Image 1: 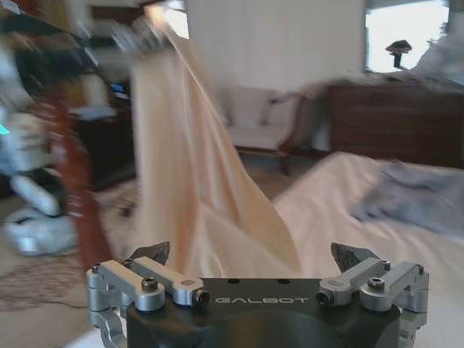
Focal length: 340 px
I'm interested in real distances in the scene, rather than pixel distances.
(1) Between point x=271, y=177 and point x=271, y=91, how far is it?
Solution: 1.20 m
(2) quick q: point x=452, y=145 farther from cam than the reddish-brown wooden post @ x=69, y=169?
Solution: yes
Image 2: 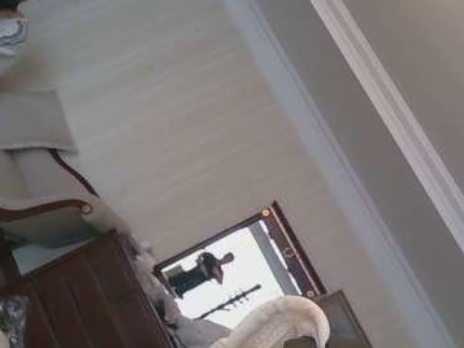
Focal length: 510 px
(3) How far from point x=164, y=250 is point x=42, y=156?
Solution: 1.07 m
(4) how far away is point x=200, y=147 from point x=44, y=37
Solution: 1.51 m
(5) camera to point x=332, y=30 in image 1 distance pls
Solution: 3.43 m
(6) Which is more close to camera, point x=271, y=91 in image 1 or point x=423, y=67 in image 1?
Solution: point x=423, y=67 in image 1
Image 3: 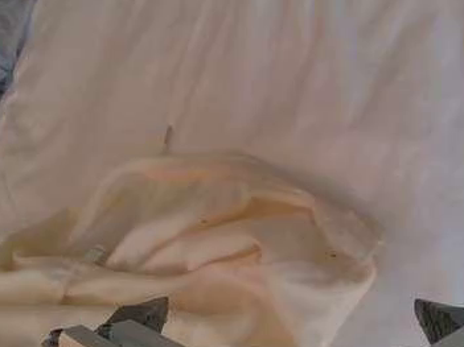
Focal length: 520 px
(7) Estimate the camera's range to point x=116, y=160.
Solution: 0.53 m
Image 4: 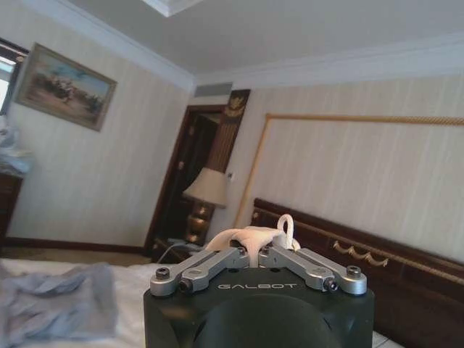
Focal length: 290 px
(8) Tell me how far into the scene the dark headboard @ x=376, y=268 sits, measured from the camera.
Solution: 1.73 m
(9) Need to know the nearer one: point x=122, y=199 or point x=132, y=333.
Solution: point x=132, y=333
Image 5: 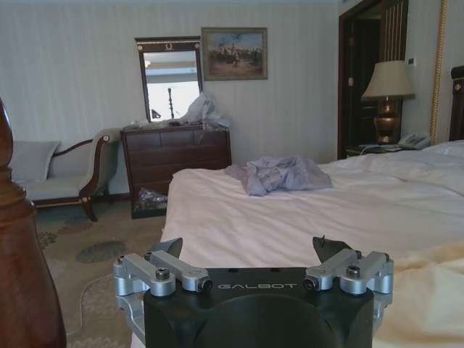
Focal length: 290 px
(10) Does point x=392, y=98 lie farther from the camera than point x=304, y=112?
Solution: no
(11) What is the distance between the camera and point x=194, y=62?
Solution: 3.38 m
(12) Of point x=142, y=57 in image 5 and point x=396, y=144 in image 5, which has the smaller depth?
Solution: point x=396, y=144 in image 5
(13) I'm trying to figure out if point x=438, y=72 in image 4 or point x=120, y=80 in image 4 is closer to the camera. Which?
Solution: point x=438, y=72 in image 4
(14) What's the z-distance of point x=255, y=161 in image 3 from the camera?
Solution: 0.34 m
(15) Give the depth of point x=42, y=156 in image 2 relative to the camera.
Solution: 3.74 m
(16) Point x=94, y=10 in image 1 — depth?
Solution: 4.46 m
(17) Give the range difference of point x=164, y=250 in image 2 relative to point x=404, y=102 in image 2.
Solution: 0.89 m
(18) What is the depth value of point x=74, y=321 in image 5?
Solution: 1.40 m
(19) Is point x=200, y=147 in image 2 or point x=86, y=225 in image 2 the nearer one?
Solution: point x=86, y=225 in image 2
